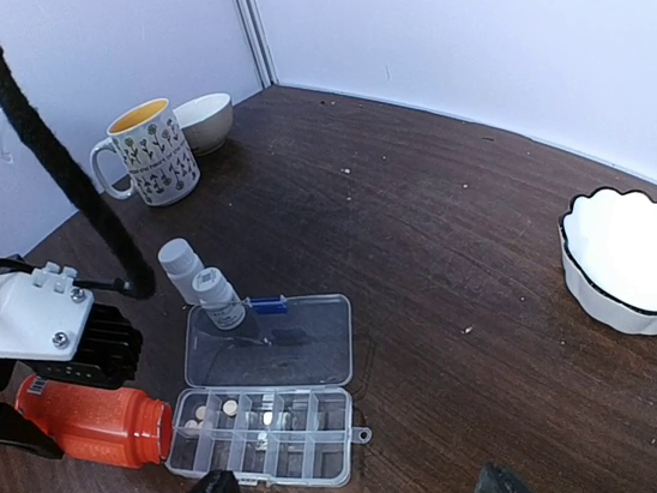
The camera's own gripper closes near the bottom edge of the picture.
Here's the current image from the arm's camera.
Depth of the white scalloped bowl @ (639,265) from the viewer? It's roughly 289 mm from the lens.
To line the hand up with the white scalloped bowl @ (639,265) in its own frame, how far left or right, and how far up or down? Shift 245 mm right and 22 mm down.
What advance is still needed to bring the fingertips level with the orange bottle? Still 87 mm.
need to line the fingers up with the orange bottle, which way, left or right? Left, I think.
